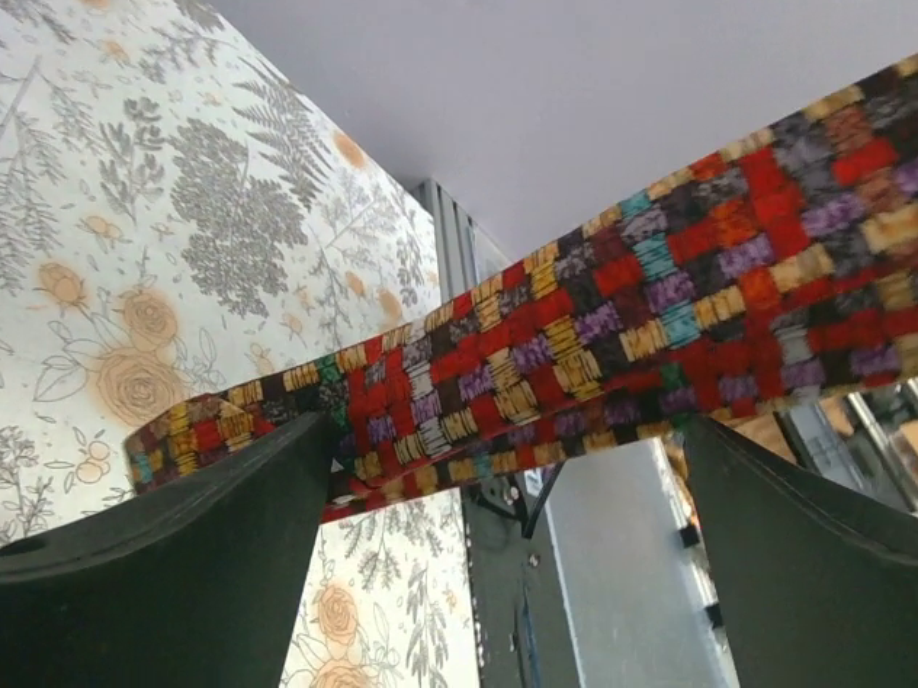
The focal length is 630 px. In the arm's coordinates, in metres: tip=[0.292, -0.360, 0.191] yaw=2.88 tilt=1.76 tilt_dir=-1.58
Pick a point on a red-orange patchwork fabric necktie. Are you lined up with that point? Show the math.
Red-orange patchwork fabric necktie: pixel (891, 244)
Where the gripper would land if lowered vertically: (88, 682)
Error right in the image ≈ -0.007 m (as if seen from straight overhead; perspective puts the point's pixel right of the landing spot)
Error up in the image ≈ -0.025 m (as if seen from straight overhead; perspective puts the point's pixel above the landing spot)
Image right, in the arm's axes = (cos(yaw), sin(yaw)) = (cos(2.88), sin(2.88)) = (-0.966, 0.259)
Image up, in the arm's axes = (-sin(yaw), cos(yaw)) = (-0.259, -0.966)
Move = error right · image right + error up · image up = -0.007 · (-0.966, 0.259) + (-0.025) · (-0.259, -0.966) = (0.013, 0.022) m
Target = tip + move = (0.292, -0.360) + (0.013, 0.022) = (0.305, -0.338) m
Length of the move = √(0.013² + 0.022²) = 0.026 m
Lined up (within 0.02 m)? 0.026 ≥ 0.02, so no
